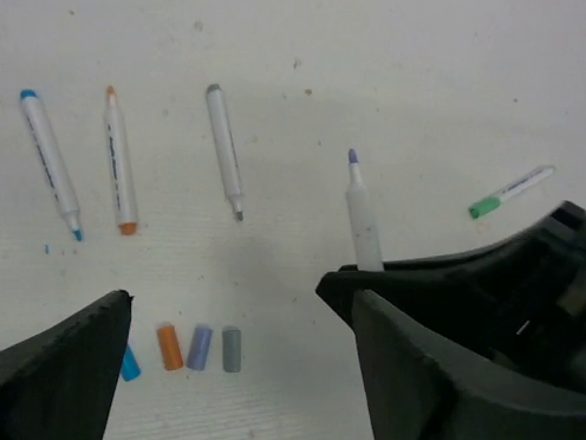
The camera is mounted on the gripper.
Input: What's the camera's distance to the spot at (494,39)? Roughly is fine. Use a full sentence.
Output: Looking through the camera, the spot at (494,39) is about 20 inches away.
Input: Is the camera closer to the spot at (427,225) than to the spot at (458,383)?
Output: No
Input: Which one is closer up, the spot at (336,219) or the spot at (568,350)? Use a full sentence.
Output: Looking at the spot at (336,219) and the spot at (568,350), the camera sits closer to the spot at (568,350).
Input: Find the distance between the spot at (206,141) and the camera. Roughly is fine. Use a full sentence.
Output: The distance between the lens and the spot at (206,141) is 14 inches.
